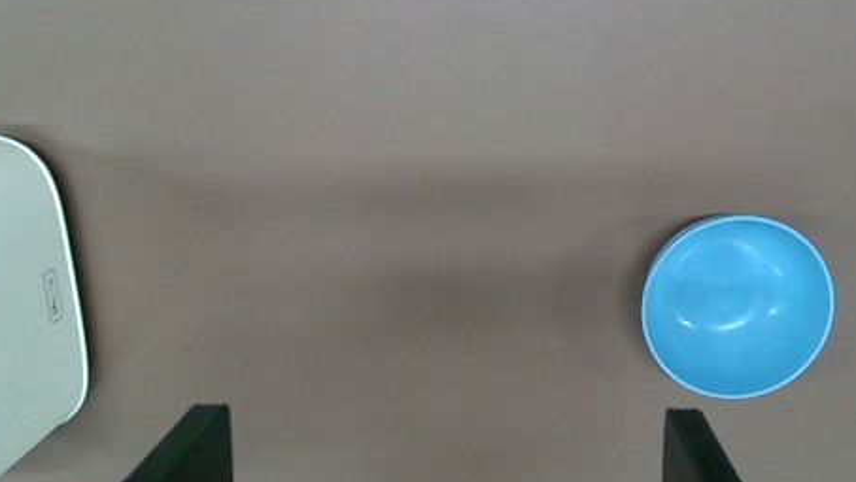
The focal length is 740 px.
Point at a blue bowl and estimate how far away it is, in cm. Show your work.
Location: (741, 292)
Edge pixels: (643, 307), (832, 307)
Size in the image = 832 - 643 = 189 px
Physical size ≈ 13.2 cm
Distance from the camera = focal length · physical size / size in the image = 740 · 13.2 / 189 = 51.7 cm
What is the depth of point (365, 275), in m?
0.558
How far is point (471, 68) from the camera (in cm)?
53.0
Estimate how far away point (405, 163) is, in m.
0.542
